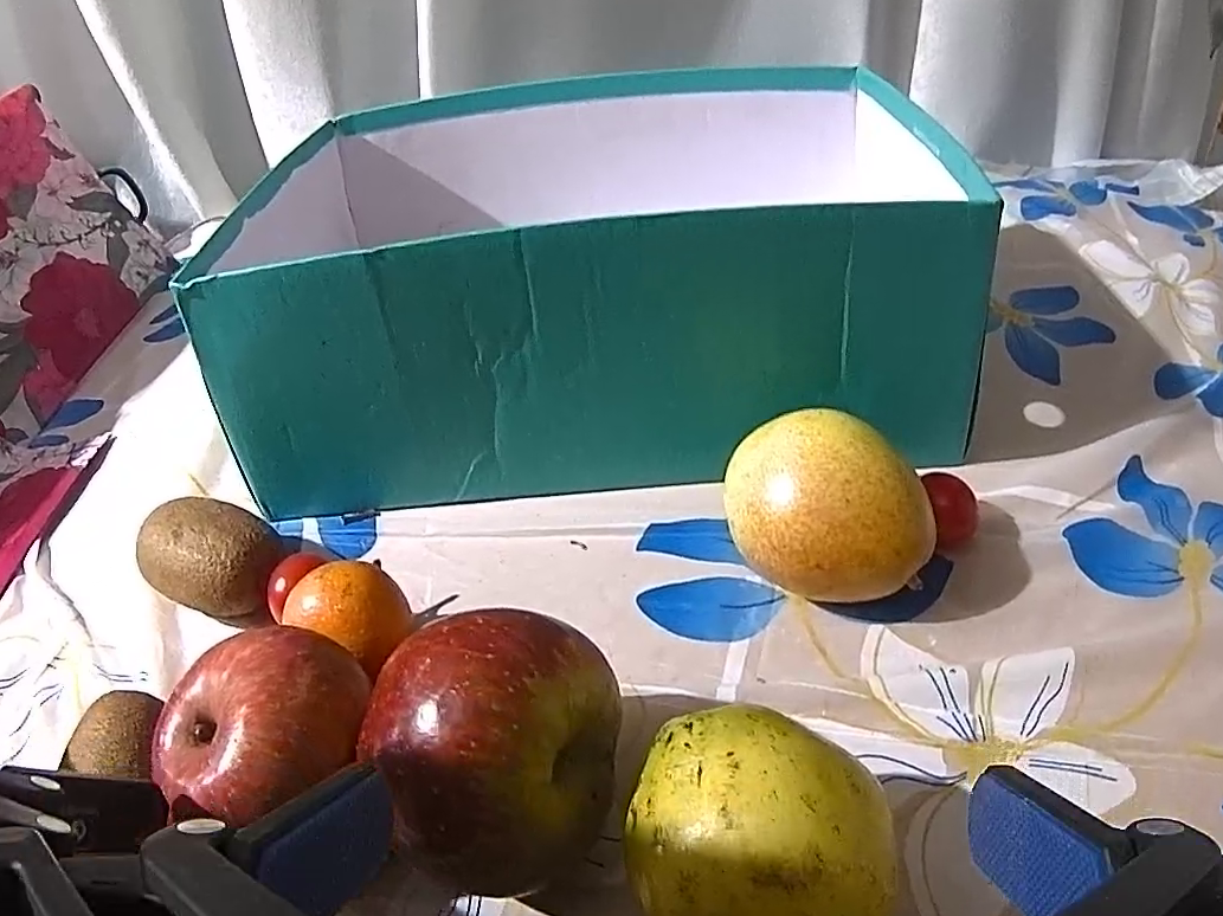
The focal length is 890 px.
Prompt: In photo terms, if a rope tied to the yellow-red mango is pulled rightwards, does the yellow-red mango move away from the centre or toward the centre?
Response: away from the centre

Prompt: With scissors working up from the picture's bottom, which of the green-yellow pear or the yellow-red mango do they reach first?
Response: the green-yellow pear

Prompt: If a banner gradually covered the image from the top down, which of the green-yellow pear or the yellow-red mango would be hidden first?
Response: the yellow-red mango

